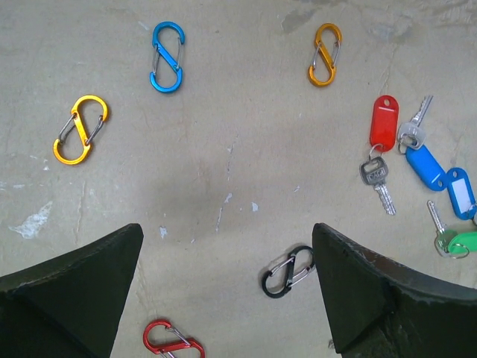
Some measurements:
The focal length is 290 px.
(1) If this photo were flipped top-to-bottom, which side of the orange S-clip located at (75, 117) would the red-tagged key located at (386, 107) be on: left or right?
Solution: right
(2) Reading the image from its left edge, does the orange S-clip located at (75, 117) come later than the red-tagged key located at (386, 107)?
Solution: no
